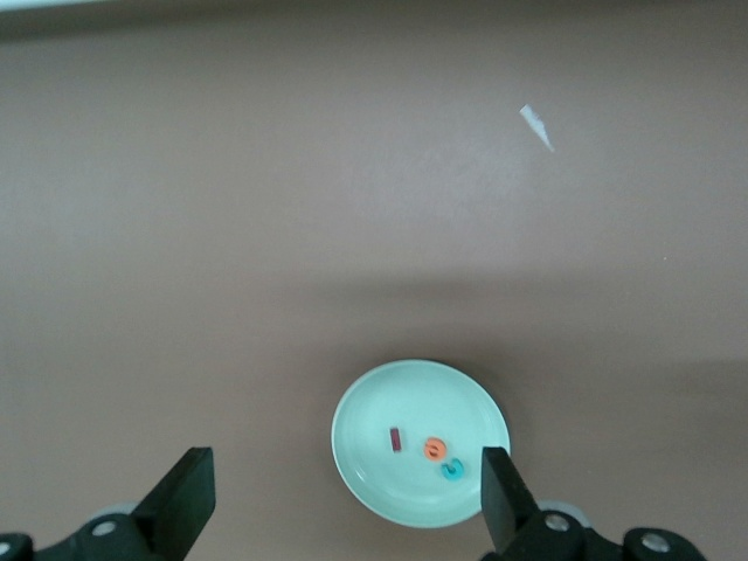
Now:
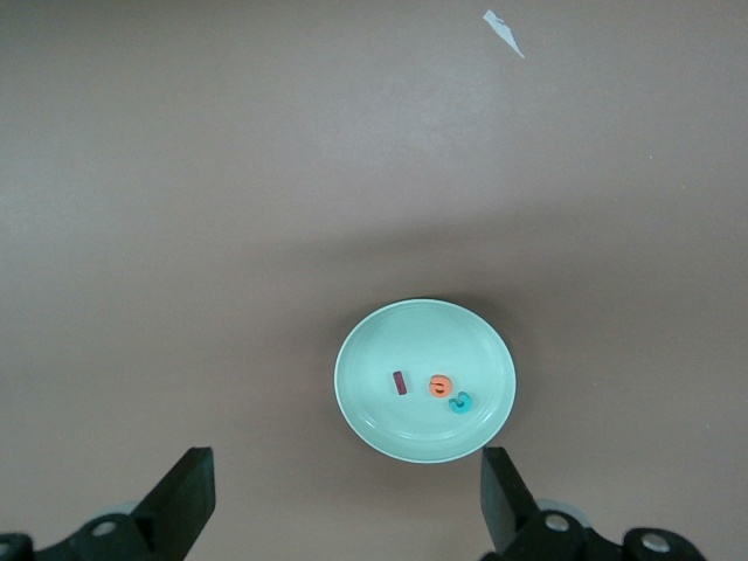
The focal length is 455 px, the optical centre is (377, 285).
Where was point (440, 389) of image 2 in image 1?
[433, 452]
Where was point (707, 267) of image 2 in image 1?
[713, 372]
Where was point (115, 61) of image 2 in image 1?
[181, 103]
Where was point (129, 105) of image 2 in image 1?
[186, 143]
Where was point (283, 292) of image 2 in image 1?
[297, 334]
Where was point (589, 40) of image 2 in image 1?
[616, 144]
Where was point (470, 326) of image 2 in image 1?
[471, 395]
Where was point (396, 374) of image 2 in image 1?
[393, 431]
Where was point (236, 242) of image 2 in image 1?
[261, 280]
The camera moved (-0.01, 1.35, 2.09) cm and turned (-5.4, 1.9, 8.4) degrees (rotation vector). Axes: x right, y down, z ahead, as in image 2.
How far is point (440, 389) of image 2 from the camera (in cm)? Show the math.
In image 1: (433, 452)
Lens distortion: small
With the camera's turn undone = (433, 452) rotated by (5.4, -1.9, -8.4) degrees = (436, 396)
Disparity in y = 396 − 389 = 7 px, too small to triangulate
Depth ≈ 51.4 cm
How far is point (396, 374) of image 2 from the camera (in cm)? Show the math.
In image 1: (393, 431)
Lens distortion: small
With the camera's turn undone = (393, 431) rotated by (5.4, -1.9, -8.4) degrees = (395, 382)
Disparity in y = 382 − 374 = 8 px, too small to triangulate
Depth ≈ 51.5 cm
